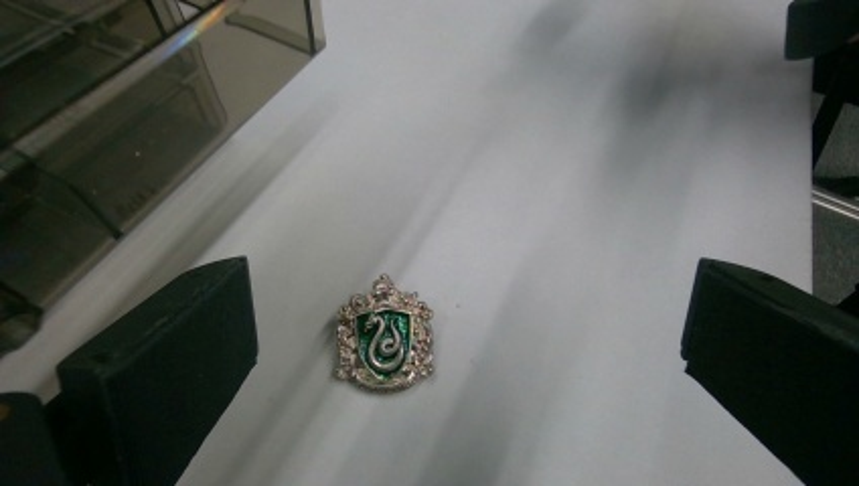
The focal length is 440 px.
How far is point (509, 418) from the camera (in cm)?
15.1
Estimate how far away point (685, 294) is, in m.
0.182
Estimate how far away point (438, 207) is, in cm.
19.4
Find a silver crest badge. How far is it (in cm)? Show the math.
Location: (383, 329)
Opposite edges: (383, 276), (383, 391)
Size in the image = 391 - 276 = 115 px
Real size: about 3.9 cm
Distance = focal length * real size / size in the image = 440 * 3.9 / 115 = 14.9 cm
